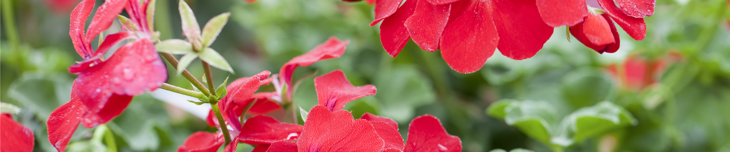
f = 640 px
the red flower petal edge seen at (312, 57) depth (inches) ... 7.5
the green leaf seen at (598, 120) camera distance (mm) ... 239
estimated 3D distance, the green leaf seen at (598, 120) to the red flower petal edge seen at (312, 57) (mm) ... 115
